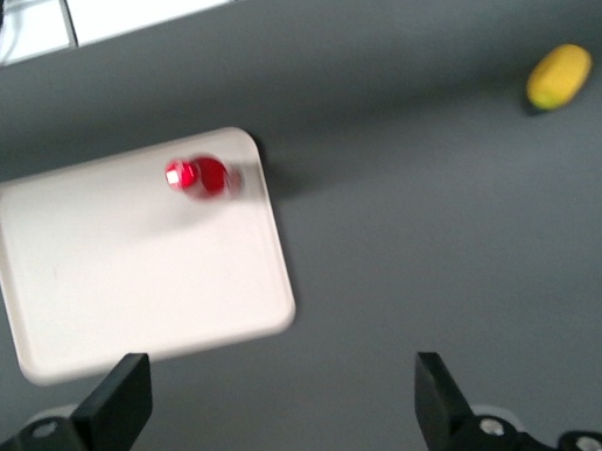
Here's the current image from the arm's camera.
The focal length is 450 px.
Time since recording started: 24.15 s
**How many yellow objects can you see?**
One

**Need the closer of the tray @ <103, 277> and the bottle @ <198, 177> to the camera.**
bottle

**please estimate depth for the spot at <352, 346>
(in cm) A rough figure will do.**
59

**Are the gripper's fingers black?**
Yes

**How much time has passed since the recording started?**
24.15 s

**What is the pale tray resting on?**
A grey surface

